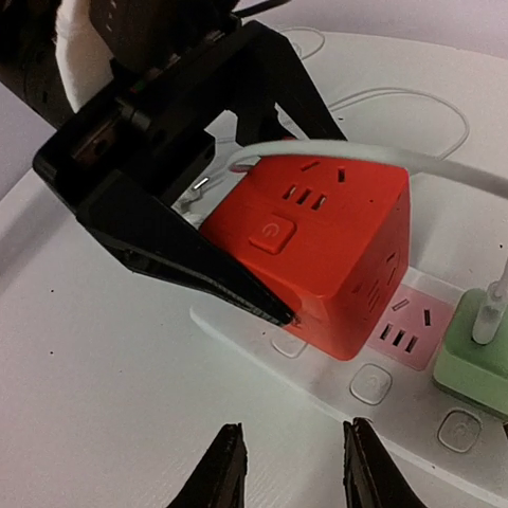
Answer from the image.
The lateral move that lines the hand up with the red cube-shaped plug is 0.8 centimeters to the right.
The lateral move that lines the hand up with the pink outlet is 4.9 centimeters to the right.
The lateral move that lines the hand up with the socket seen at (507, 375) is 6.1 centimeters to the right.
The gripper's remaining advance to be level with the pink outlet is 5.7 centimeters.
